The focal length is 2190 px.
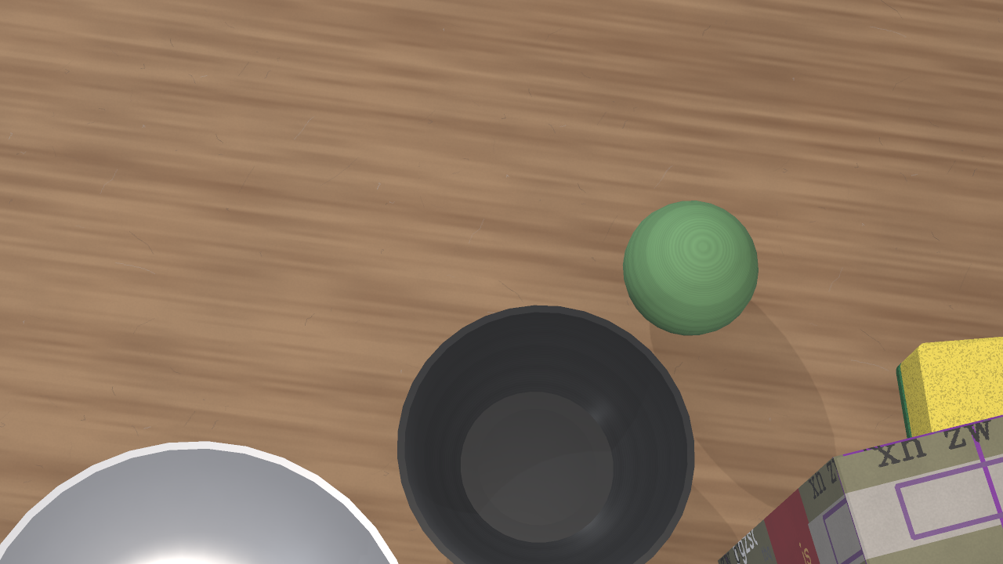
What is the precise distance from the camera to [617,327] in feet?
2.948

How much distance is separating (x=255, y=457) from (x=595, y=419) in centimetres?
14.8

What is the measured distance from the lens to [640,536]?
886 mm

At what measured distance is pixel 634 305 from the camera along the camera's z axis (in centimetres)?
91.9

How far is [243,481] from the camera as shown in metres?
0.873

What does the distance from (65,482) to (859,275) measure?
352mm

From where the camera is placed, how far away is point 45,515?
33.51 inches

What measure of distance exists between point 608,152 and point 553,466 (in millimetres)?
145

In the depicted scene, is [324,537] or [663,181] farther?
[663,181]

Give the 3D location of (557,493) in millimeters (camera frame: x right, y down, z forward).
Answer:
(23, 88, 908)

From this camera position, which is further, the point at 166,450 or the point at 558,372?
the point at 558,372

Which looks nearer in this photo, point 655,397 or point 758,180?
point 655,397

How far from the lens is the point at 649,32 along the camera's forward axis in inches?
38.60

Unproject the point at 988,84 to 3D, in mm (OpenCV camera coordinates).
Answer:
(221, -89, 990)

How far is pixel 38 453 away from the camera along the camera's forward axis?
894mm

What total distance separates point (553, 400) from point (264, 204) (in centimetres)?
15.0

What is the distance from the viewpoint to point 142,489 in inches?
34.24
